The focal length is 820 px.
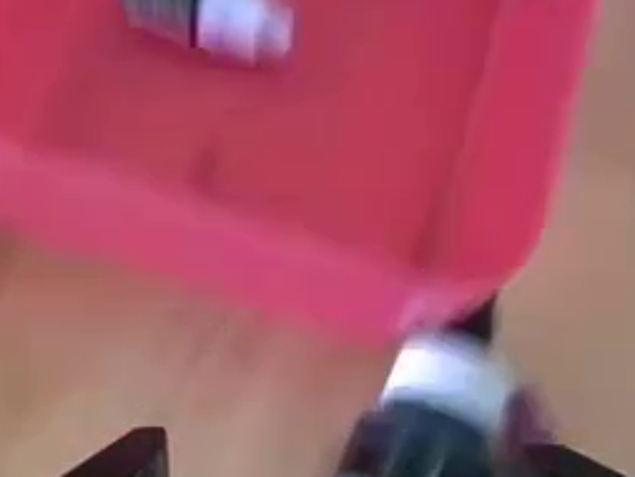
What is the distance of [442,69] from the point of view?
0.825 ft

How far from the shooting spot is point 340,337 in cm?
21.2

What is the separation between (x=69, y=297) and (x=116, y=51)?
76 mm

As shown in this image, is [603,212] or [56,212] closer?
[56,212]

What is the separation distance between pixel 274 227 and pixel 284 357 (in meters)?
0.037

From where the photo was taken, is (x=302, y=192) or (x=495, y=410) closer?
(x=495, y=410)

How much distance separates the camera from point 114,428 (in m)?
0.195

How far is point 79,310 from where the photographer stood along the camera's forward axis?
0.678ft

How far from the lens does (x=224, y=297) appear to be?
0.211m

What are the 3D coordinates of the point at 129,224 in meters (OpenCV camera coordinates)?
(-0.042, -0.003, 0.181)

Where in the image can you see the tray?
[189,232]

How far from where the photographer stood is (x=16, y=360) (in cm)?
19.9

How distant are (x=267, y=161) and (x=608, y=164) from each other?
99 mm

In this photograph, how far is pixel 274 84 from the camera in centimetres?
24.2

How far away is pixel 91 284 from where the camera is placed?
8.26 inches

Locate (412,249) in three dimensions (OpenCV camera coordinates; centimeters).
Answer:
(2.6, 0.4, 22.6)
